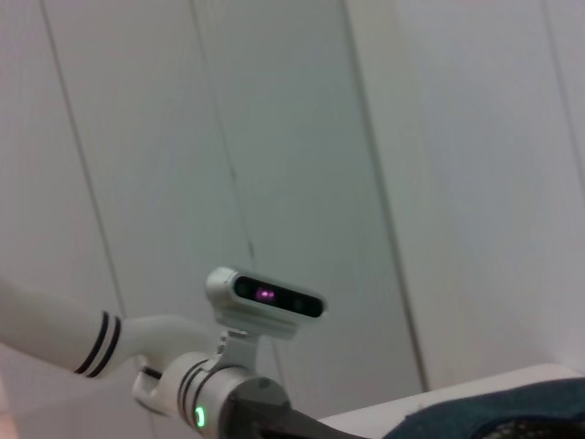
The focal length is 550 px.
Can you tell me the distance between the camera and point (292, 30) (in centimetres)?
123.6

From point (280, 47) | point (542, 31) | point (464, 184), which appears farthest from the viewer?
point (280, 47)

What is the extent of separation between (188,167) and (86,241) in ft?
1.002

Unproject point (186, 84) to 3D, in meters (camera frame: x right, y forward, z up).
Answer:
(-0.254, 1.253, 0.308)

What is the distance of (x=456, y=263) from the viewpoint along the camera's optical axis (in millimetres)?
971

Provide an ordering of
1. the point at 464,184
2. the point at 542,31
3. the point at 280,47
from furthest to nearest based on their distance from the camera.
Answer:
the point at 280,47, the point at 464,184, the point at 542,31

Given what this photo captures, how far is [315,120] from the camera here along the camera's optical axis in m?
1.251

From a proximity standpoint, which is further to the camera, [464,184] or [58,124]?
[58,124]

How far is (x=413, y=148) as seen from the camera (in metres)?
1.023

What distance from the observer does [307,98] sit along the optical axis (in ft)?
4.089

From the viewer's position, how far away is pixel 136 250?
4.306 ft

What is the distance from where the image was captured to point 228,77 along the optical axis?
4.095 ft

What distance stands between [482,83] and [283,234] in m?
0.648

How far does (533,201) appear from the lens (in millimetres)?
704

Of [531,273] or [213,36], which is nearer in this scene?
[531,273]

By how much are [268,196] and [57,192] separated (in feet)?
1.624

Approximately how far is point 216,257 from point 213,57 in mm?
457

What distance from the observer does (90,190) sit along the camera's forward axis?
1298 millimetres

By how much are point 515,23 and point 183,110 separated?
79.9cm

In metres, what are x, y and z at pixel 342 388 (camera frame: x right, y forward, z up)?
(0.106, 1.355, -0.408)

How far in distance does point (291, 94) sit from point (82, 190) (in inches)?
21.01

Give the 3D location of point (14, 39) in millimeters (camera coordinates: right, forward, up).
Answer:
(-648, 1271, 413)
